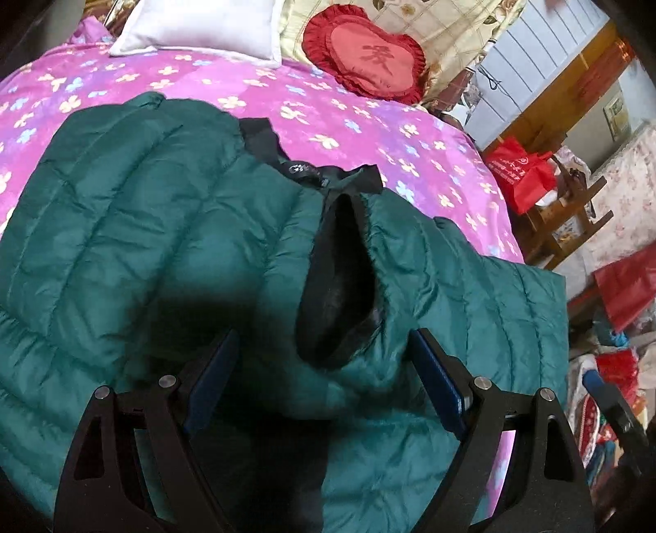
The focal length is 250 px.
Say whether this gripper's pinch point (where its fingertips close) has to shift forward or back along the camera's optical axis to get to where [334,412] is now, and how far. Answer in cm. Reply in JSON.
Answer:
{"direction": "back", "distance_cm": 1.9}

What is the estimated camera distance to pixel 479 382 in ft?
0.227

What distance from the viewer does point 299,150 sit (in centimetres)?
29.3

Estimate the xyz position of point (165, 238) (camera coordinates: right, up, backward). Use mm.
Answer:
(-79, 15, -108)

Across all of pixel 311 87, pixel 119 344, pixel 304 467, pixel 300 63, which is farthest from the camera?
pixel 300 63

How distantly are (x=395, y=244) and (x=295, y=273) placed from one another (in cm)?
6.9

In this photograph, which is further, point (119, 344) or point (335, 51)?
point (335, 51)

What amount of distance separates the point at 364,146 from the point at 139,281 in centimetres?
38.2

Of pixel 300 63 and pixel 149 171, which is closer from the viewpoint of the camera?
pixel 149 171

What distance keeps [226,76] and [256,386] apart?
0.472 m

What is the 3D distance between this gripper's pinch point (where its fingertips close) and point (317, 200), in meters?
0.086

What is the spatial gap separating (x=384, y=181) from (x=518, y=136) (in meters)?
1.197

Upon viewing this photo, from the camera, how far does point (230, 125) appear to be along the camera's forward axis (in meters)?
0.177

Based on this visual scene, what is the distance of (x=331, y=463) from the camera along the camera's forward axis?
0.388ft

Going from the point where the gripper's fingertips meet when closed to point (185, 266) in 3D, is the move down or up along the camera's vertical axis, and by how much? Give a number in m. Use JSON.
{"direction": "up", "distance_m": 0.035}

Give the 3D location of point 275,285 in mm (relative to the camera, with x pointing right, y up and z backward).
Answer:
(-24, -9, -123)

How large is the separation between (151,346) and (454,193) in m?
0.556

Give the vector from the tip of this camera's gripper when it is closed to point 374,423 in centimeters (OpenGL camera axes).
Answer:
(3.4, -7.0, -1.4)

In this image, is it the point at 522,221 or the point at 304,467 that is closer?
the point at 304,467

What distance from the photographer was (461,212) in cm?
43.9

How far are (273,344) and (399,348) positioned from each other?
0.203 ft

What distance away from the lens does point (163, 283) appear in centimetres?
10.0

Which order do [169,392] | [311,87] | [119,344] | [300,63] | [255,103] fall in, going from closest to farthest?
[169,392], [119,344], [255,103], [311,87], [300,63]

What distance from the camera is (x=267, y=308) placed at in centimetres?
11.7

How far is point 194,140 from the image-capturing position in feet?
0.449

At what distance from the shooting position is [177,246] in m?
0.110

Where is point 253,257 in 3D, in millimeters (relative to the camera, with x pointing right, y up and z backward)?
(-36, 6, -125)
